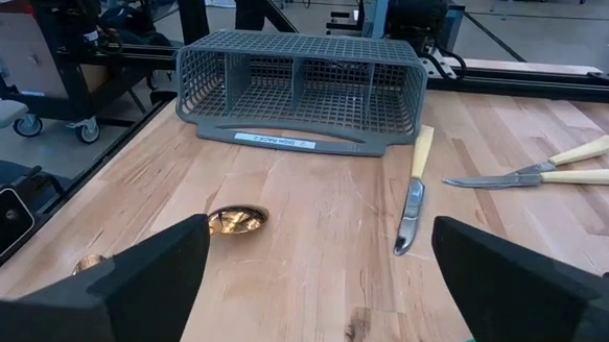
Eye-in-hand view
Q: The point at (101, 123) is how far from the camera? A rough figure will do.
A: 178 cm
Q: Can you estimate how far the point at (97, 99) is from the point at (521, 261)? A rough figure will do.
A: 198 cm
Q: The point at (382, 60) and the point at (541, 144): distance? A rough figure will do.
A: 23 cm
Q: which is deeper the point at (521, 261) or the point at (86, 237)
A: the point at (86, 237)
Q: Between the point at (603, 259) and the point at (86, 237), what's the distance? A rough figure will do.
A: 44 cm
Q: I want to know how far the point at (541, 144) is from the camera. A rough figure will do.
A: 44 cm
Q: i need the depth for the point at (97, 99)
A rough figure will do.
A: 168 cm
